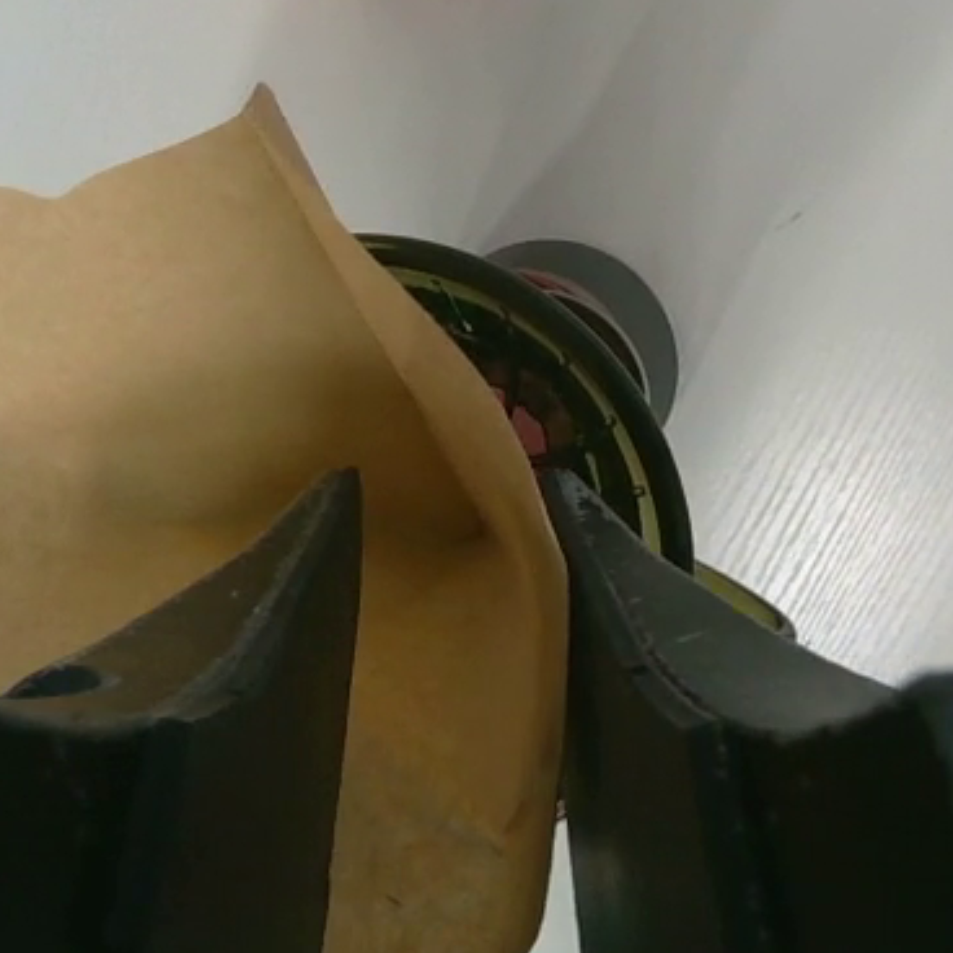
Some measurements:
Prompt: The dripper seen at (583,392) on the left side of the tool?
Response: no

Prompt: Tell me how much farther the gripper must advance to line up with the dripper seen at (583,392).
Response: 1.7 cm

